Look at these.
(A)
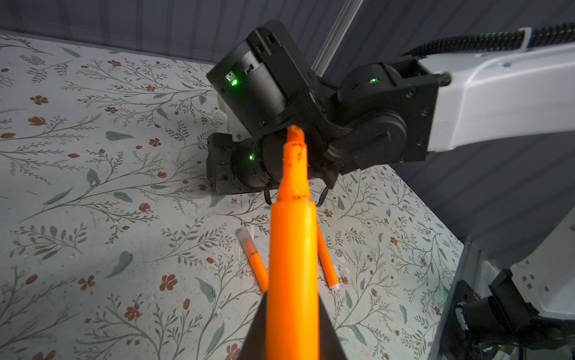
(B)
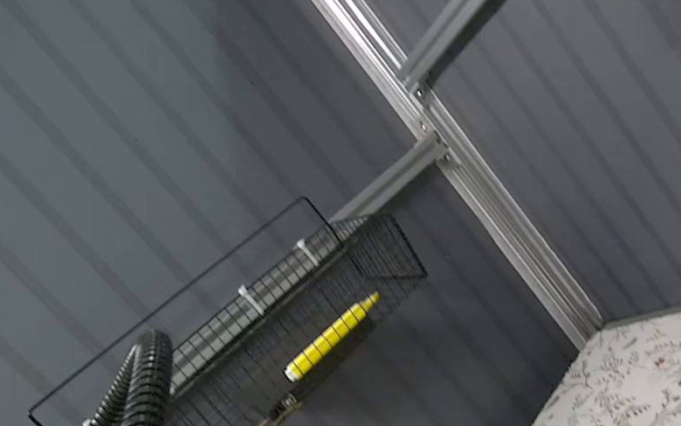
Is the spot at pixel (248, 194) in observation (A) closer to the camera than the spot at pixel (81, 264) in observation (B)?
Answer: yep
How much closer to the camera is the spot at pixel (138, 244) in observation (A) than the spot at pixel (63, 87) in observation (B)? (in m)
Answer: 0.535 metres
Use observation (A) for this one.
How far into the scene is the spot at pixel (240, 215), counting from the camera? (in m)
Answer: 0.326 metres
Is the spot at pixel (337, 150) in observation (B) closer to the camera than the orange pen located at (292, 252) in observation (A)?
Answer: nope
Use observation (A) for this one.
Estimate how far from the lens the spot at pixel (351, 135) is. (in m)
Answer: 0.153 metres
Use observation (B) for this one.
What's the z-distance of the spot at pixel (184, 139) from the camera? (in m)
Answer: 0.801 metres
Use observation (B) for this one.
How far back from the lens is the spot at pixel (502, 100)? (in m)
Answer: 0.800 metres
